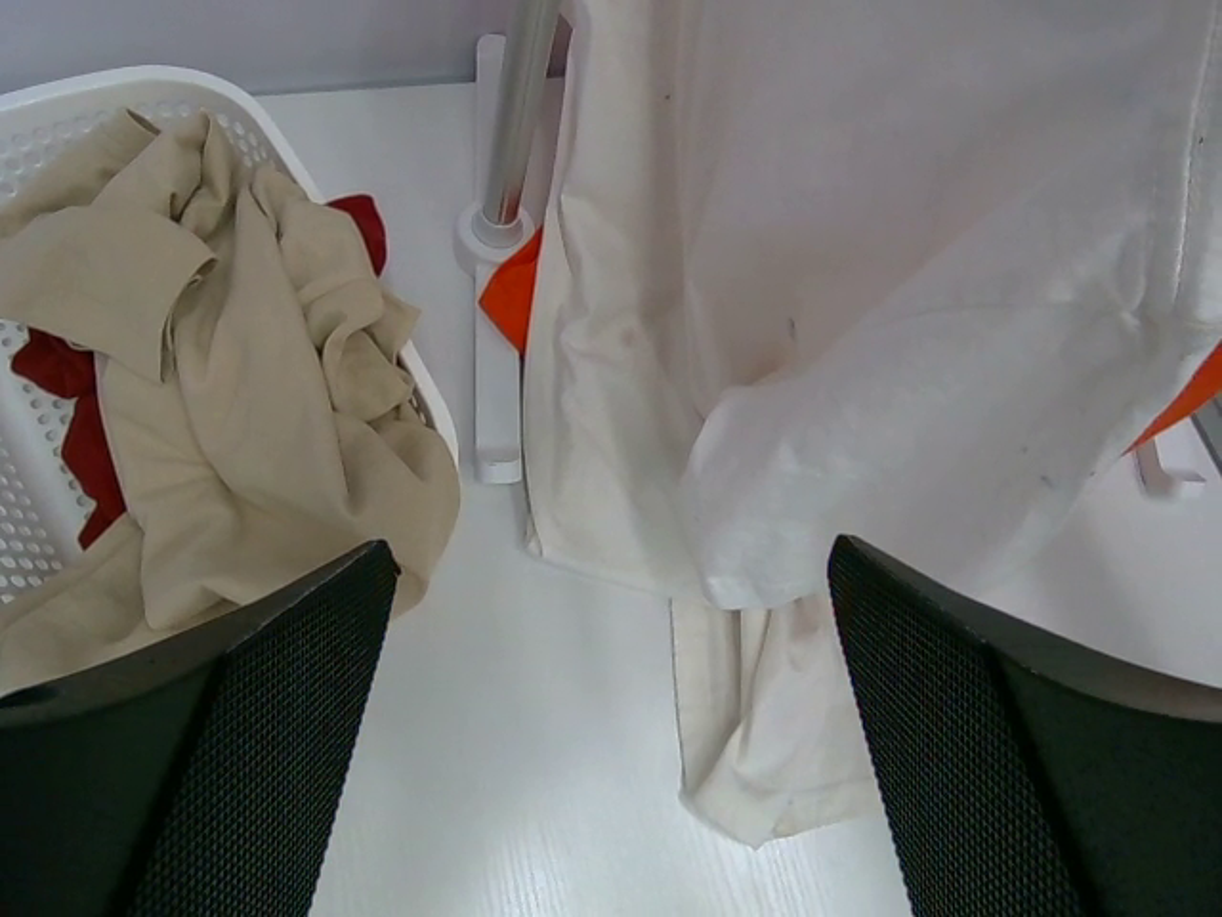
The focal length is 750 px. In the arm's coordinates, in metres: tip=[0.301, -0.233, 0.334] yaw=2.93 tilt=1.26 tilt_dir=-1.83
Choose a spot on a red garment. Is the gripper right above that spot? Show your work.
Red garment: at (58, 367)
Spot straight below the gripper: (524, 689)
Gap right in the picture ~ -0.258 m
Gap up in the picture ~ 0.154 m
Picture right, in the arm's axes = (cos(yaw), sin(yaw)) = (cos(2.93), sin(2.93)) = (-0.978, 0.210)
Picture up, in the arm's axes = (-sin(yaw), cos(yaw)) = (-0.210, -0.978)
Move = gap right * picture right + gap up * picture up = -0.258 * (-0.978, 0.210) + 0.154 * (-0.210, -0.978) = (0.220, -0.205) m
New position = tip + move = (0.301, -0.233) + (0.220, -0.205) = (0.521, -0.438) m
Distance to move = sqrt(0.220**2 + (-0.205)**2) = 0.301 m
Lined up (within 0.02 m)? 0.301 >= 0.02, so no
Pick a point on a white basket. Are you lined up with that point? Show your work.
White basket: at (44, 507)
Spot straight below the gripper: (524, 689)
Gap right in the picture ~ -0.278 m
Gap up in the picture ~ 0.095 m
Picture right, in the arm's axes = (cos(yaw), sin(yaw)) = (cos(2.93), sin(2.93)) = (-0.978, 0.210)
Picture up, in the arm's axes = (-sin(yaw), cos(yaw)) = (-0.210, -0.978)
Move = gap right * picture right + gap up * picture up = -0.278 * (-0.978, 0.210) + 0.095 * (-0.210, -0.978) = (0.252, -0.151) m
New position = tip + move = (0.301, -0.233) + (0.252, -0.151) = (0.553, -0.384) m
Distance to move = sqrt(0.252**2 + (-0.151)**2) = 0.294 m
Lined up (within 0.02 m)? 0.294 >= 0.02, so no
